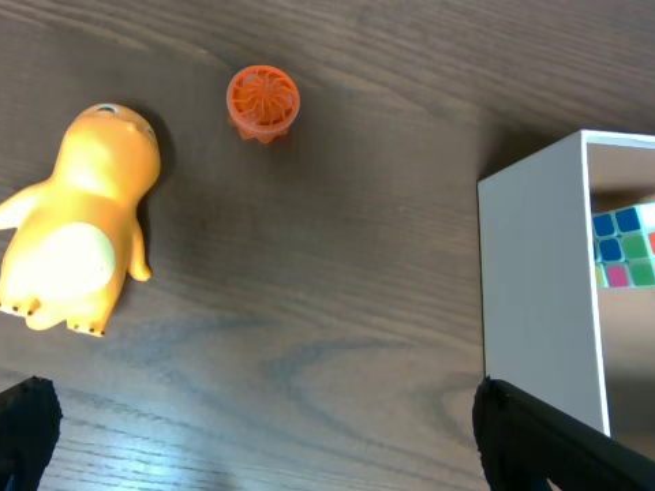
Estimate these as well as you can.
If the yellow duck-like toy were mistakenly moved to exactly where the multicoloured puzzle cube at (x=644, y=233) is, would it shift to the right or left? right
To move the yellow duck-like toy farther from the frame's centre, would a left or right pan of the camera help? right
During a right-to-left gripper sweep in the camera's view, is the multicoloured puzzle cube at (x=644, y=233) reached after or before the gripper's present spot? before
